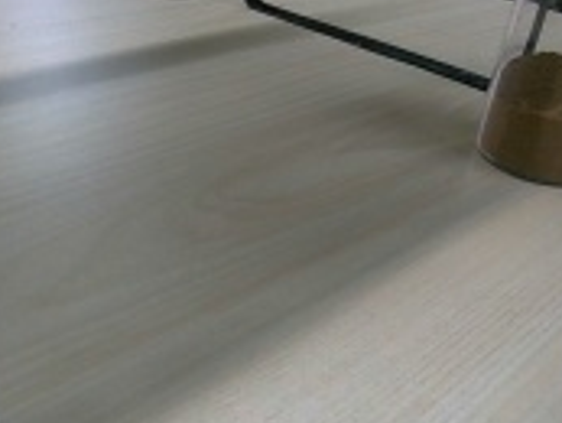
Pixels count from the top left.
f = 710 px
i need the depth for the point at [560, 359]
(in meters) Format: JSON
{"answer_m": 0.205}
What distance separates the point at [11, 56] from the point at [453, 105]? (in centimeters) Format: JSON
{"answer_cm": 23.6}
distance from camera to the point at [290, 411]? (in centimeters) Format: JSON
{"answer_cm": 17.4}
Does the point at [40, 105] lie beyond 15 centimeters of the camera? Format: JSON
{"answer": true}
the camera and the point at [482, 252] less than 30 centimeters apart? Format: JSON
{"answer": true}
